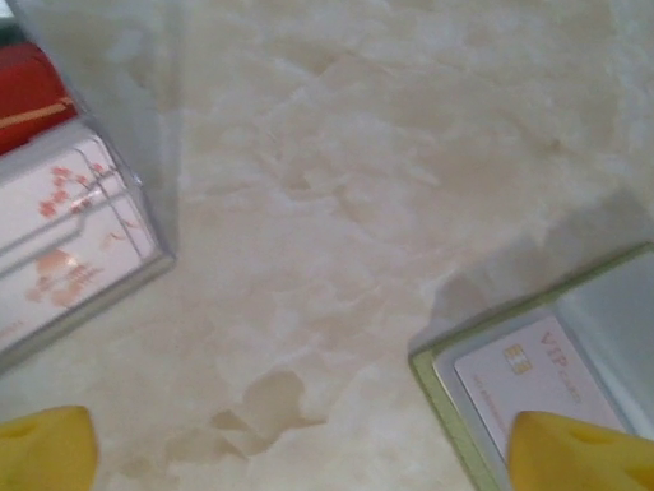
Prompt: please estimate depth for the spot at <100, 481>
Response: 17.7 cm.

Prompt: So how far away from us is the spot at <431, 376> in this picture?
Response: 21.7 cm.

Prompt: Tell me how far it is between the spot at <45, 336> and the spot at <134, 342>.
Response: 3.4 cm.

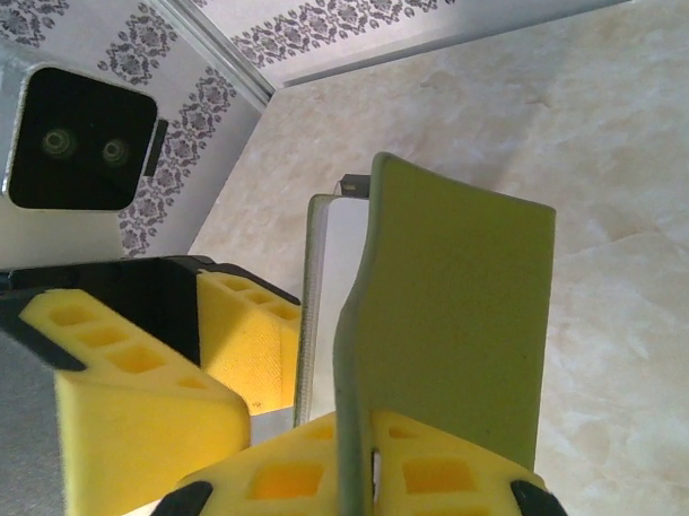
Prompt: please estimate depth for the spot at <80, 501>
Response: 9.0 cm.

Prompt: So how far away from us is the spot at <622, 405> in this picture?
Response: 27.8 cm.

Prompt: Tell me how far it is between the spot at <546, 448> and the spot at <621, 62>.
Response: 34.5 cm.

